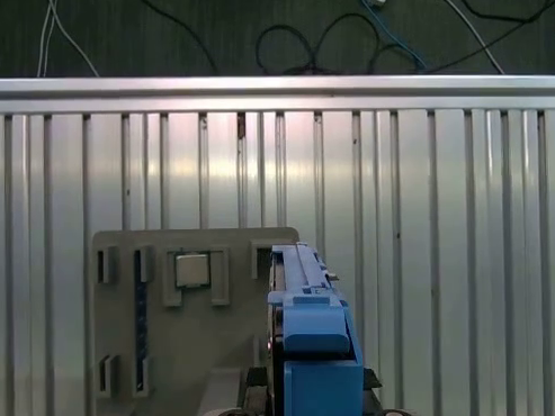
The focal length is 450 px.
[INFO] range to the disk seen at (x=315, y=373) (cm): 11
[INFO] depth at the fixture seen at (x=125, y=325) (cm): 45
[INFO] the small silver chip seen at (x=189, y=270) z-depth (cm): 44
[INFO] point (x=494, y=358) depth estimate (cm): 46
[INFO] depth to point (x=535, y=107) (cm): 47
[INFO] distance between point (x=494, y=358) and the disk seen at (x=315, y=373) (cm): 43
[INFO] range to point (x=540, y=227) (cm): 48
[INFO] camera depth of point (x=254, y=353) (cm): 44
